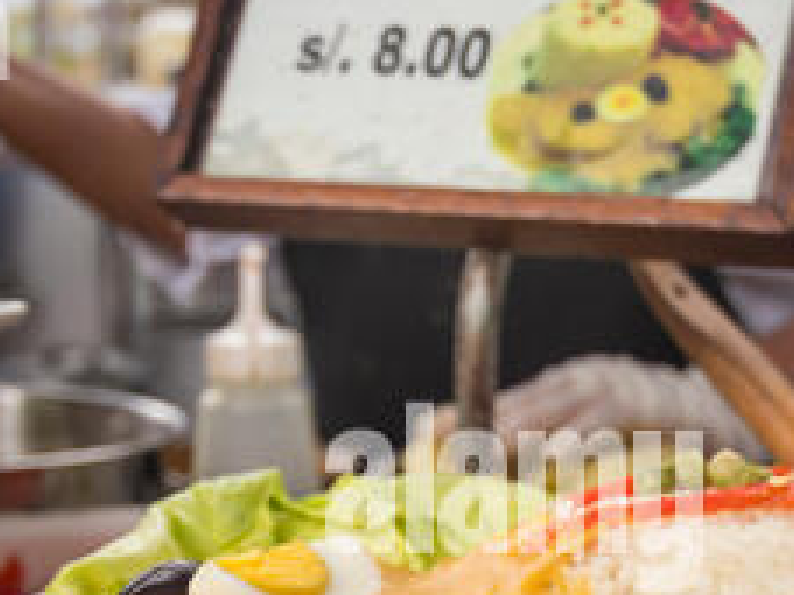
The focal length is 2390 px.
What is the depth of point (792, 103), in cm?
66.0
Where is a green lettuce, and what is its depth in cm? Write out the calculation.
Location: (281, 519)
Edges: (54, 579), (543, 495)
Apparent size = sqrt((543 - 54)^2 + (579 - 495)^2) = 496 px
Real size: about 13.9 cm
Depth = focal length * real size / apparent size = 2390 * 13.9 / 496 = 67.0 cm
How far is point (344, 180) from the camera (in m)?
0.696
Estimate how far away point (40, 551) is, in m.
0.739
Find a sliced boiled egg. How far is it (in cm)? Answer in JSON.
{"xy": [285, 586], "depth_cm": 59.1}
